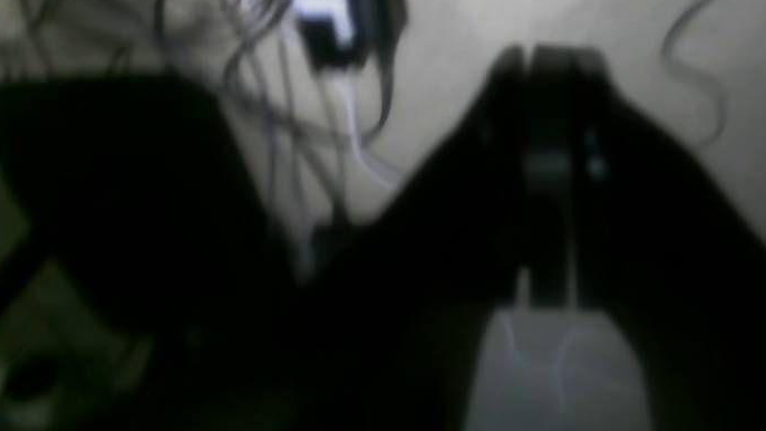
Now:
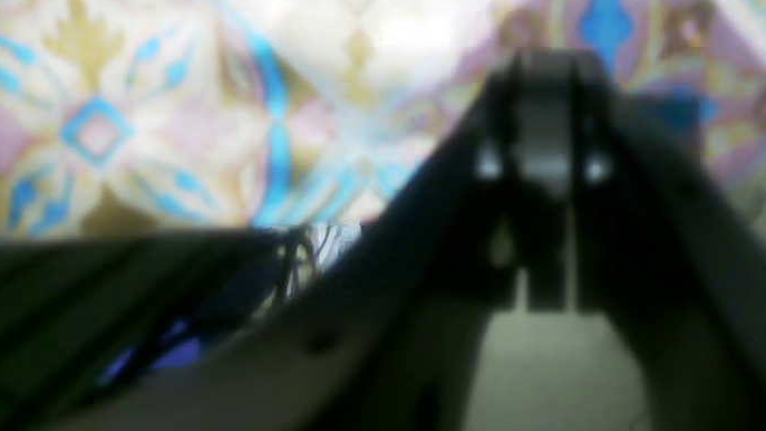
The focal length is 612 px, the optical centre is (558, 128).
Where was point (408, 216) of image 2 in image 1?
on the gripper
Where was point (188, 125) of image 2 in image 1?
out of view
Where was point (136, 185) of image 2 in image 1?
out of view
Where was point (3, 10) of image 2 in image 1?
out of view
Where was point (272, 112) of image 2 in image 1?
out of view
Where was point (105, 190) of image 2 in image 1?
out of view
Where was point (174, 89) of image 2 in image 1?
out of view
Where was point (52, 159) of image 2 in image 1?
out of view
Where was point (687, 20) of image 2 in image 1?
out of view
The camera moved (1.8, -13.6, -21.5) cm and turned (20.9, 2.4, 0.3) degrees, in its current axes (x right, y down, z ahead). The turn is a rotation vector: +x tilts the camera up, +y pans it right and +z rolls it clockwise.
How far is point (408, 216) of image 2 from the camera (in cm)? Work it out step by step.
Match in image 1: it moves with the camera, so can't triangulate
Estimated depth ≈ 7.9 cm
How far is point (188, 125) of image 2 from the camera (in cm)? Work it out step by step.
Match in image 1: out of view, so can't triangulate
Estimated depth ≈ 15.0 cm
